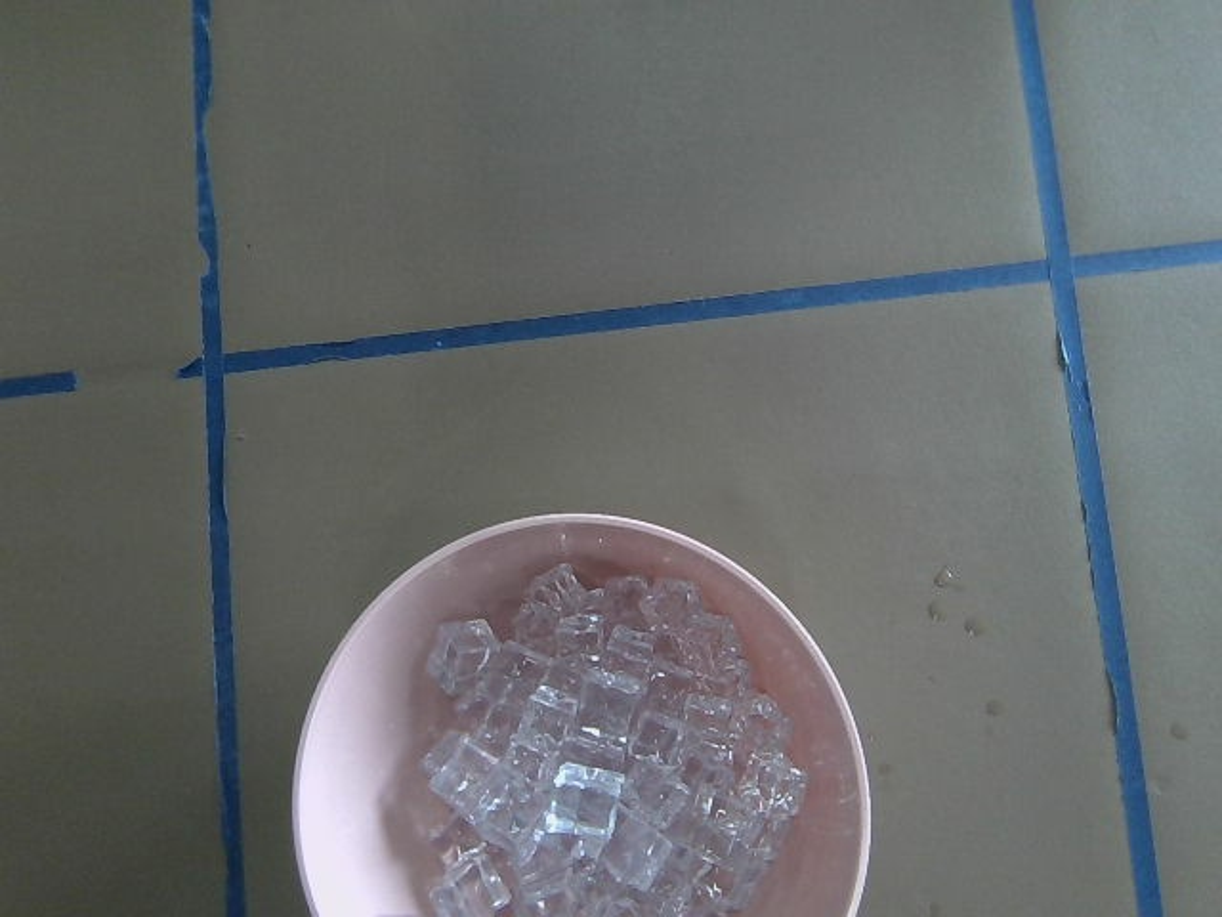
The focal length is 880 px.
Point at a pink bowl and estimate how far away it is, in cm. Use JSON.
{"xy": [363, 801], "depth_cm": 35.4}
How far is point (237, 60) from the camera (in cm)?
45.0
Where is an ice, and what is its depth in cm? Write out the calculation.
Position in the image: (464, 648)
Edges: (433, 677), (487, 623)
Size in pixels = sqrt((487 - 433)^2 + (677 - 623)^2) = 76 px
Real size: about 3.2 cm
Distance from the camera = focal length * real size / size in pixels = 880 * 3.2 / 76 = 37.1 cm
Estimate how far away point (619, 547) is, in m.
0.342
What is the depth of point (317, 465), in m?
0.427
